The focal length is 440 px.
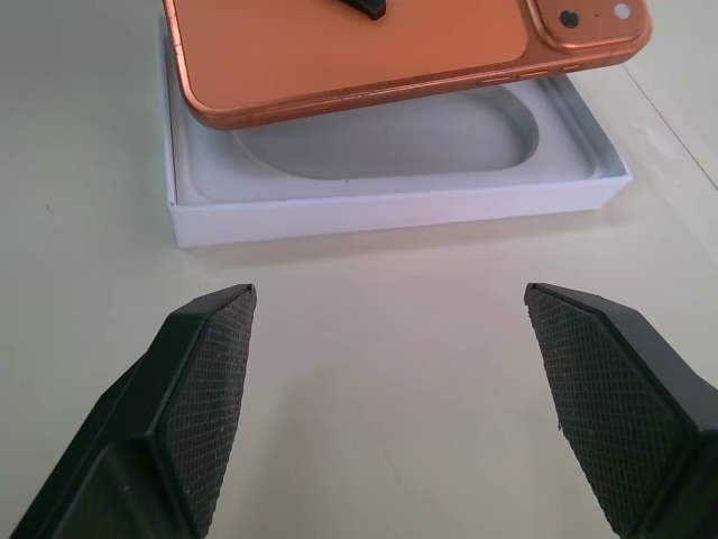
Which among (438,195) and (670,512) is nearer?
(670,512)

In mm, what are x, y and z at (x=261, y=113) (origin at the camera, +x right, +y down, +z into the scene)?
(-28, -48, 137)

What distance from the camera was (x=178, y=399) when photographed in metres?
0.061

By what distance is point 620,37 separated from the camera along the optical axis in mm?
168

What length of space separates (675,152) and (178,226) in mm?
271

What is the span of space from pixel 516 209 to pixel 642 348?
0.439 feet

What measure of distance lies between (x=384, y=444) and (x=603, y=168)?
16.7 centimetres

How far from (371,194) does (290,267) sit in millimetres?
40

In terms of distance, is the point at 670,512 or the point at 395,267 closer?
the point at 670,512

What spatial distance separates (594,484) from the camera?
74 mm

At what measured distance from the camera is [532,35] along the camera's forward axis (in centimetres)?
16.3

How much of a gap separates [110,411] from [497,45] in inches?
6.49

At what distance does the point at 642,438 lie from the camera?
0.063 metres

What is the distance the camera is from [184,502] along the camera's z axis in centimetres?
6.2

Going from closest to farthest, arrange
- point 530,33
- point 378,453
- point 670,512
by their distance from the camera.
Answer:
point 670,512
point 378,453
point 530,33

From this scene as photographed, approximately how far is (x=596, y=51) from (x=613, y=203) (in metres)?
0.080

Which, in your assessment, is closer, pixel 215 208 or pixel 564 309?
pixel 564 309

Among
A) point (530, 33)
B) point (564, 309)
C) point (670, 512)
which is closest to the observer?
point (670, 512)

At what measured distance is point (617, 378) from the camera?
6.8cm

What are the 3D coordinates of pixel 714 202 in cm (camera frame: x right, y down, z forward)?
(19.4, -3.6, 23.6)

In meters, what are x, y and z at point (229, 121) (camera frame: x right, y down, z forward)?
(-0.038, -0.045, 0.135)

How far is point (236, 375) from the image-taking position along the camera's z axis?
0.278 feet

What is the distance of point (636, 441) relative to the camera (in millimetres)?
64
